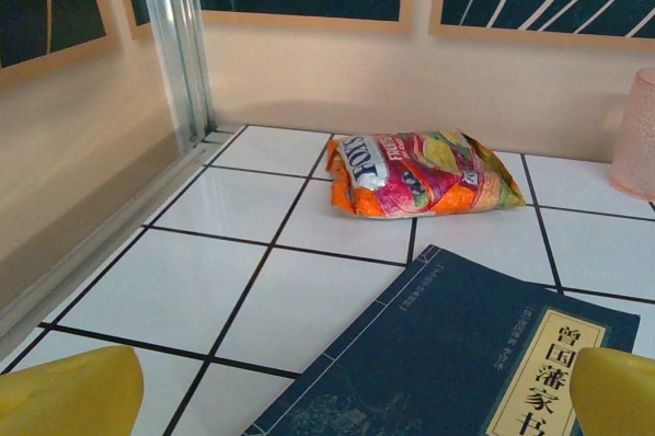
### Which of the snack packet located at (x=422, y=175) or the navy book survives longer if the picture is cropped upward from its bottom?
the snack packet

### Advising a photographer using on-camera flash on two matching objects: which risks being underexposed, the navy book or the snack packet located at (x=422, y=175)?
the snack packet

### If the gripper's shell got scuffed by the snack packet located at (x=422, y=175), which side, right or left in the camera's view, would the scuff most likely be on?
right

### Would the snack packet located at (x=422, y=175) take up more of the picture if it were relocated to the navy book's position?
yes

